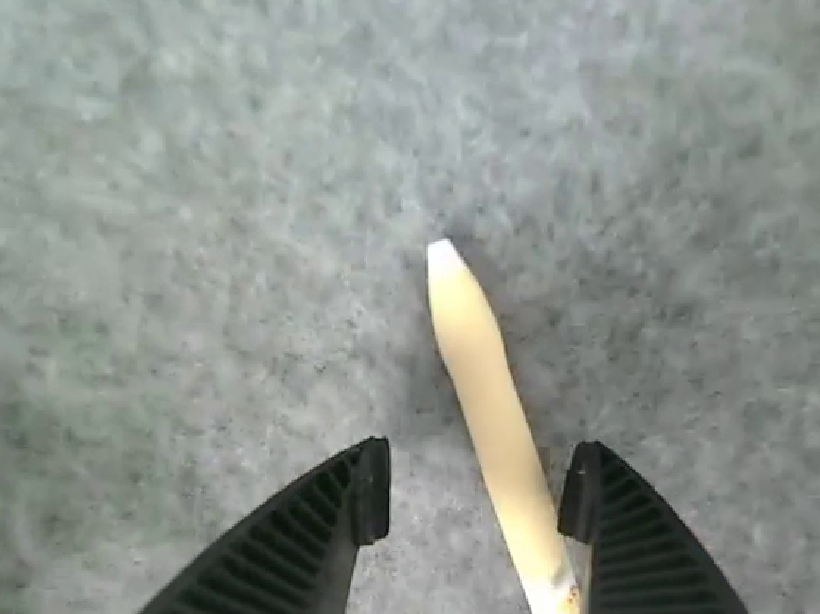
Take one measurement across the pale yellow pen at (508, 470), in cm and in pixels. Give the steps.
Physical size ≈ 1.2 cm
Opposite edges: (483, 479), (539, 461)
Size in pixels = √((539 - 483)² + (479 - 461)²) = 59 px
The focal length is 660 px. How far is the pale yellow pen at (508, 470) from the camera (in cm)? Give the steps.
Distance from the camera = focal length × physical size / size in pixels = 660 × 1.2 / 59 = 13.4 cm
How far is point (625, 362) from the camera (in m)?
0.128
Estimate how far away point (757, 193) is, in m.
0.119
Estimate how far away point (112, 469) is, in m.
0.133
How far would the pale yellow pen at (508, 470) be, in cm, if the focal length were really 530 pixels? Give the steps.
Distance from the camera = focal length × physical size / size in pixels = 530 × 1.2 / 59 = 10.8 cm
